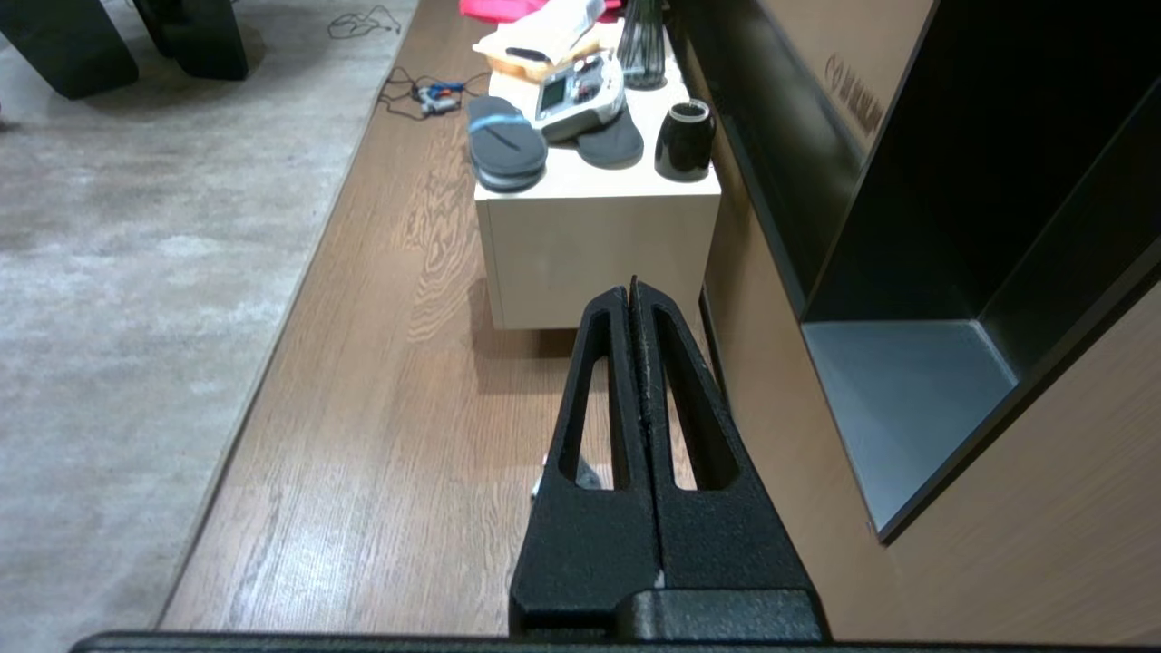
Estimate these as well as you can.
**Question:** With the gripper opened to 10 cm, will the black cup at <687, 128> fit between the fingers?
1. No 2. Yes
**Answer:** 2.

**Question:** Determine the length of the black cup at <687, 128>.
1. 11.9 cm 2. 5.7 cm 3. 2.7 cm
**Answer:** 1.

